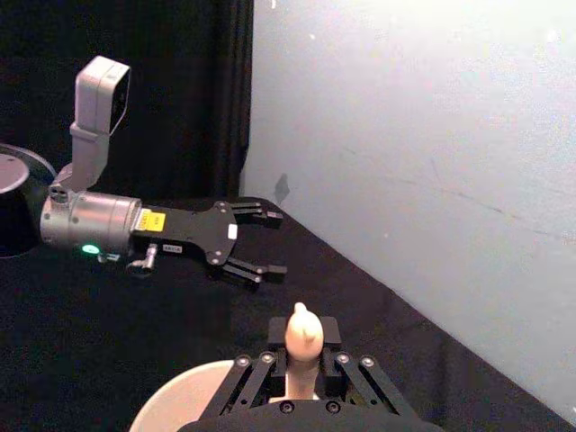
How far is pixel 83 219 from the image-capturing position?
1.021 feet

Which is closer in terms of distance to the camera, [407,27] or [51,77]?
[407,27]

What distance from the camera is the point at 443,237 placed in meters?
0.468

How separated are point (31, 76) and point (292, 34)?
1.746 feet

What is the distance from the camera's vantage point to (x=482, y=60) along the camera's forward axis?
403 mm

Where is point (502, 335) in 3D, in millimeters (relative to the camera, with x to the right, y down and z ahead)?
(253, 139, 410)

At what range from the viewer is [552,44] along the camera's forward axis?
1.130 ft

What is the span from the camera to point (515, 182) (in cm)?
38.5

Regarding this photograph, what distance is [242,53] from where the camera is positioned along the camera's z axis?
87.8 cm

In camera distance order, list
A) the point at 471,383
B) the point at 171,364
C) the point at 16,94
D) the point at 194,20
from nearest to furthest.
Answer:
1. the point at 171,364
2. the point at 471,383
3. the point at 16,94
4. the point at 194,20

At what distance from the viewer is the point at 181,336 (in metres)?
0.393

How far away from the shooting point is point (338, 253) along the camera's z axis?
64.4 centimetres

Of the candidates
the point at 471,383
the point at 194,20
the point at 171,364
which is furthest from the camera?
the point at 194,20

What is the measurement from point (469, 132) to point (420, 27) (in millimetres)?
163

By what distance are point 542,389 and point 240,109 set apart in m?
0.813

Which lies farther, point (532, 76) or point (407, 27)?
point (407, 27)

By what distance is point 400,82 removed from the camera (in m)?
0.508

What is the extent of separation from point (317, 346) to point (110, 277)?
423 millimetres

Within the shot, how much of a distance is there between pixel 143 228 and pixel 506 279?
396mm

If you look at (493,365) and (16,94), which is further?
(16,94)

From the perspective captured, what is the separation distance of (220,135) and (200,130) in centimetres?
5.7

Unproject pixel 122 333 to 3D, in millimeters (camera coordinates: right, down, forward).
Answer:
(-178, 128, 384)

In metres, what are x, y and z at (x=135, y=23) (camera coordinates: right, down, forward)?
(-0.326, -0.417, 0.761)
